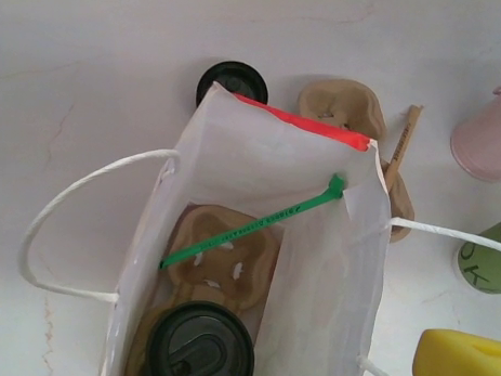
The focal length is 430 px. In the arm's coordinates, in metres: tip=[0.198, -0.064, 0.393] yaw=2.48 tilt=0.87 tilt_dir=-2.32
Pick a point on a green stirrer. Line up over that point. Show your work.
Green stirrer: at (258, 225)
Where the gripper would land: (167, 372)
Error right in the image ~ 0.079 m
Error up in the image ~ 0.122 m
Image right, in the arm's axes = (cos(yaw), sin(yaw)) = (cos(2.48), sin(2.48)) = (-0.789, 0.614)
Image up, in the arm's axes = (-sin(yaw), cos(yaw)) = (-0.614, -0.789)
Move = error right * image right + error up * image up = 0.079 * (-0.789, 0.614) + 0.122 * (-0.614, -0.789) = (-0.137, -0.048) m
Target = tip + move = (0.198, -0.064) + (-0.137, -0.048) = (0.061, -0.112) m
Distance to move = sqrt((-0.137)**2 + (-0.048)**2) = 0.145 m
Lined up before the move (within 0.02 m)? 0.145 >= 0.02, so no
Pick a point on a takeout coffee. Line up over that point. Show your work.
Takeout coffee: at (200, 359)
Where the gripper would land: (167, 372)
Error right in the image ~ 0.025 m
Error up in the image ~ 0.010 m
Image right, in the arm's axes = (cos(yaw), sin(yaw)) = (cos(2.48), sin(2.48)) = (-0.789, 0.614)
Image up, in the arm's axes = (-sin(yaw), cos(yaw)) = (-0.614, -0.789)
Move = error right * image right + error up * image up = 0.025 * (-0.789, 0.614) + 0.010 * (-0.614, -0.789) = (-0.026, 0.007) m
Target = tip + move = (0.198, -0.064) + (-0.026, 0.007) = (0.172, -0.057) m
Distance to move = sqrt((-0.026)**2 + 0.007**2) = 0.027 m
Lined up before the move (within 0.02 m)? 0.027 >= 0.02, so no
